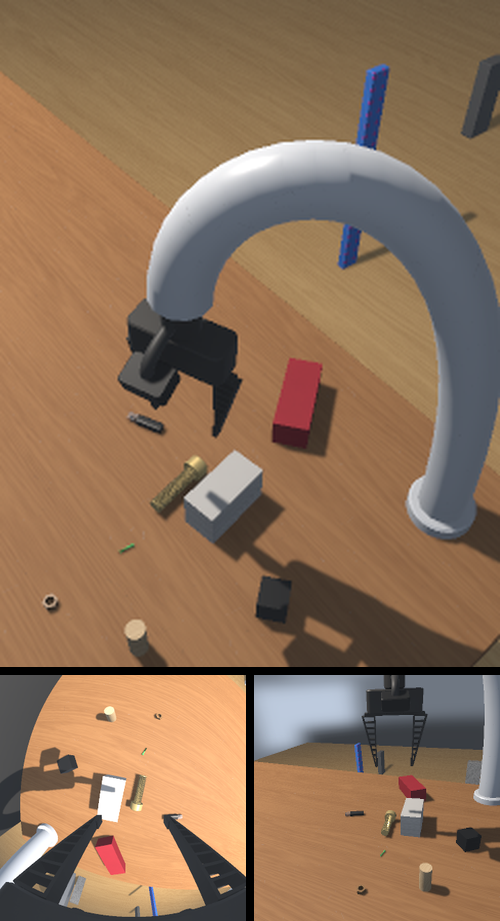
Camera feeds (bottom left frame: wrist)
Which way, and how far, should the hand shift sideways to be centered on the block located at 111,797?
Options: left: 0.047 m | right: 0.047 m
left: 0.047 m
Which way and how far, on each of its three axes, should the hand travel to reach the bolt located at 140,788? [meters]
right: 0.018 m, up: 0.014 m and forward: 0.156 m
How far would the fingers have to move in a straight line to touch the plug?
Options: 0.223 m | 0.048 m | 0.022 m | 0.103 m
0.223 m
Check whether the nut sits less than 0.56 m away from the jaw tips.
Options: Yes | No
Yes
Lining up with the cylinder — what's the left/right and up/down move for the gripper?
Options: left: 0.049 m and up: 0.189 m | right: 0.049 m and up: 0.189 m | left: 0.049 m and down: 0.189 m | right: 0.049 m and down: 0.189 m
left: 0.049 m and up: 0.189 m
